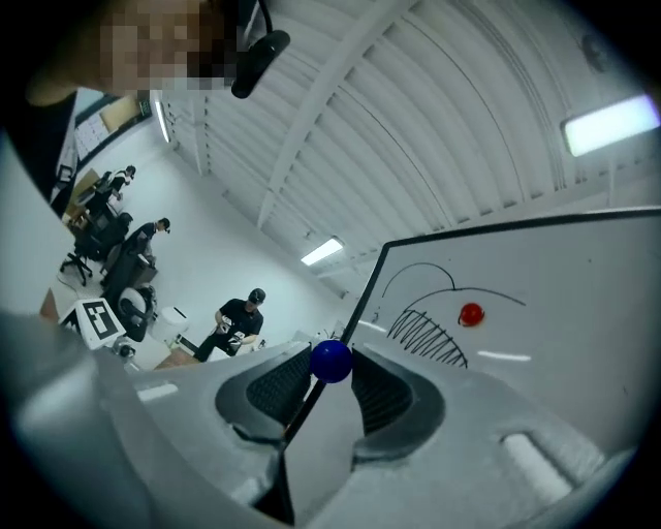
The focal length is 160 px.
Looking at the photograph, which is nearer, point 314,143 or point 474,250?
point 474,250

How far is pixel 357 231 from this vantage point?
2.139 metres

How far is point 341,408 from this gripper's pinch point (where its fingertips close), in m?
0.172

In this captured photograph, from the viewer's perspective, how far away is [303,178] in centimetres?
183.6

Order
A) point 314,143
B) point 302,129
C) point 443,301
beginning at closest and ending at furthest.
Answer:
point 443,301
point 302,129
point 314,143

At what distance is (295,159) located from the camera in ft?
5.392

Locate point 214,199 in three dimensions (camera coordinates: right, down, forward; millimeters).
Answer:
(-2464, -1380, 2687)

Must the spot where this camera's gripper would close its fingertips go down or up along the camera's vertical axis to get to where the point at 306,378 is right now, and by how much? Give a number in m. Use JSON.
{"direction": "down", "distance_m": 0.024}

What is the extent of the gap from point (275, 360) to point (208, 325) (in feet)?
10.919

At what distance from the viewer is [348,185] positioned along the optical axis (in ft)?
5.314

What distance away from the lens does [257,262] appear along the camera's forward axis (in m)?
3.004

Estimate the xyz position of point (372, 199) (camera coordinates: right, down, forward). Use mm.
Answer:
(450, -726, 1621)

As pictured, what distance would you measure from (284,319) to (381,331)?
3.166m

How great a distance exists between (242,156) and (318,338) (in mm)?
3384

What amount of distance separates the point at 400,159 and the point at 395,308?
142.9 centimetres

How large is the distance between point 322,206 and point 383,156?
106.6 cm

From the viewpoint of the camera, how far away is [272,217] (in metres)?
2.906

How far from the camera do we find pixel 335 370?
0.091 m

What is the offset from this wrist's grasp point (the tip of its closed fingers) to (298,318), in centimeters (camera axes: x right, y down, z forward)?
(-68.9, 108.6, 309.3)

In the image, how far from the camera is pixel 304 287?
11.175 ft

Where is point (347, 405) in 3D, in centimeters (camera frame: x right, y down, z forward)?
(2.3, 20.0, 17.8)

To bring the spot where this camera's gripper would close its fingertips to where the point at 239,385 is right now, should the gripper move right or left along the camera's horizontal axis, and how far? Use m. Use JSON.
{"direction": "left", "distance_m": 0.033}

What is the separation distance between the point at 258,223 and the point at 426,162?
9.888 ft

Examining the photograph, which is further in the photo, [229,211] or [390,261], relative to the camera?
[229,211]

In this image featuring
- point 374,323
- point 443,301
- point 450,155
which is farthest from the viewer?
point 450,155

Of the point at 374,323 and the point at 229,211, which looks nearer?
the point at 374,323

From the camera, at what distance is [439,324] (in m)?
0.182
